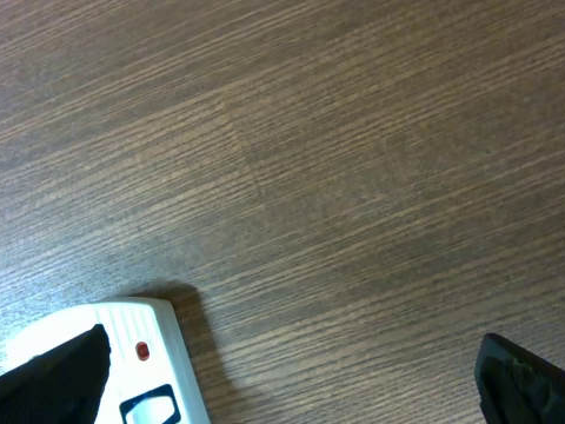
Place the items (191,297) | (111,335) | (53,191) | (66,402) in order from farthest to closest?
(53,191)
(191,297)
(111,335)
(66,402)

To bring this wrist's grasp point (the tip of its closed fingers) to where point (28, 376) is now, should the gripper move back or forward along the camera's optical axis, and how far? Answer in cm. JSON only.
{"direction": "back", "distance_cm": 2.5}

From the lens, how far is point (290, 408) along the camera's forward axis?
16.2 centimetres

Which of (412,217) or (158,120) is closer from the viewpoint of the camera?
(412,217)

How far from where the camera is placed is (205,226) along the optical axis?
0.181m

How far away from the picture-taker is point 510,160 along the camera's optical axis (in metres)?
0.161

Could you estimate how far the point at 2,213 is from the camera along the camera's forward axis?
203mm

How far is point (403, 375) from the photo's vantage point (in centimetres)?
15.6

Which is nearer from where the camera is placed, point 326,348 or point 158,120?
point 326,348

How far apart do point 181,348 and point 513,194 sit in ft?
0.516

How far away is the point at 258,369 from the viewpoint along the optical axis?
0.167 metres

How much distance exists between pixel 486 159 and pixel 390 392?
107mm

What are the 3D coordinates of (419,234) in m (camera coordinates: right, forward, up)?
(0.059, 0.163, -0.010)

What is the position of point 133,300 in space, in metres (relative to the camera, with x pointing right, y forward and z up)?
(-0.062, 0.161, -0.037)

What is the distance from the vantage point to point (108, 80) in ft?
0.664

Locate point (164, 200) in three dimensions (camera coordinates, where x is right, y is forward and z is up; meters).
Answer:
(-0.057, 0.187, 0.005)

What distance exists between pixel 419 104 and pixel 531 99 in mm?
48

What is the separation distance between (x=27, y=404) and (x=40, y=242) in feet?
0.495

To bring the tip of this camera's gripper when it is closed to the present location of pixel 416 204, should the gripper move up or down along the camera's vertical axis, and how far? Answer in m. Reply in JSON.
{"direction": "up", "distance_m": 0.038}

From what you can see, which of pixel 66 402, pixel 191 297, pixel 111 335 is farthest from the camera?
pixel 191 297

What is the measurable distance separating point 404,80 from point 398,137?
0.027 m

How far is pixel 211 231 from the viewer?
0.180m

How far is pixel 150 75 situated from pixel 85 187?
0.216ft

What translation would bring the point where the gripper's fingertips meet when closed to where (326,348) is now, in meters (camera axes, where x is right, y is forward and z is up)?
(0.016, 0.068, -0.024)

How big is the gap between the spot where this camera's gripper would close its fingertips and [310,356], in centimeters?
7.5

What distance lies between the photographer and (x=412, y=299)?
0.525 ft
